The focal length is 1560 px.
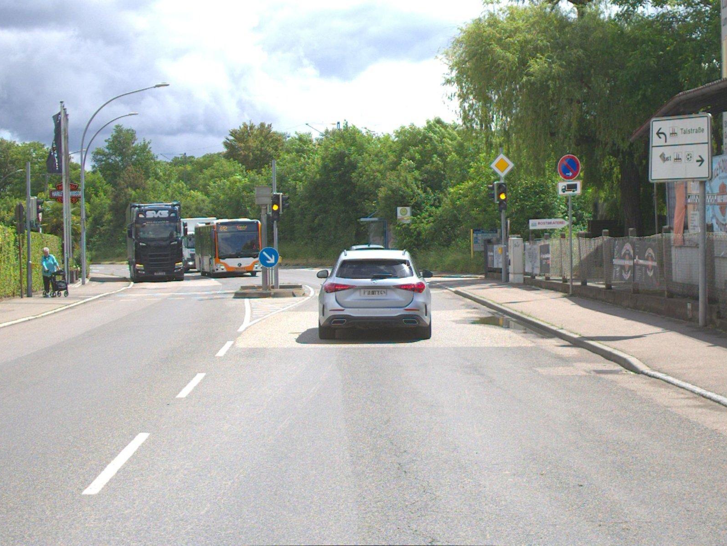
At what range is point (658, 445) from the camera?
12281mm

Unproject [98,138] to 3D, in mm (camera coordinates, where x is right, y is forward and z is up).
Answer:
(-11590, 68144, 5837)

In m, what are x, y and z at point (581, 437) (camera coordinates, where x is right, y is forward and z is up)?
(1.80, 12.88, -1.35)

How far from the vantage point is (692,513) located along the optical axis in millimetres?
9199

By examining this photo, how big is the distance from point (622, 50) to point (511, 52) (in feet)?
12.6

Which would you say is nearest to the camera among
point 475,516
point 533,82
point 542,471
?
point 475,516

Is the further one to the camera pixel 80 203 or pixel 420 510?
pixel 80 203

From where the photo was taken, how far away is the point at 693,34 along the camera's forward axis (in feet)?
175

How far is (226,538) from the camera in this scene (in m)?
8.17

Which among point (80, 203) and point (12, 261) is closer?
point (12, 261)

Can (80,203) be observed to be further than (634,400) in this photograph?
Yes

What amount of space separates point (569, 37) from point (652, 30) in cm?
278

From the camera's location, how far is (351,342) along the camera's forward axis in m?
24.6

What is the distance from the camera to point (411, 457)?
11.4 metres

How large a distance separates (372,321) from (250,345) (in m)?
2.02

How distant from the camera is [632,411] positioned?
14.9 meters

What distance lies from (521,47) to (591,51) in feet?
7.79

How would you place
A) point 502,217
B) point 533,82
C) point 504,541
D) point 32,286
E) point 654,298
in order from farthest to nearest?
point 502,217
point 533,82
point 32,286
point 654,298
point 504,541

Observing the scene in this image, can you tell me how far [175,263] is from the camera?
7768 cm

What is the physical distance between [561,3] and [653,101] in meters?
9.32

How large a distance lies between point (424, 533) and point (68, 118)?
63726mm

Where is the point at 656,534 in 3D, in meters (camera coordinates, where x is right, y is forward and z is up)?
(1.59, 8.44, -1.41)

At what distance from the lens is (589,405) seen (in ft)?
51.0
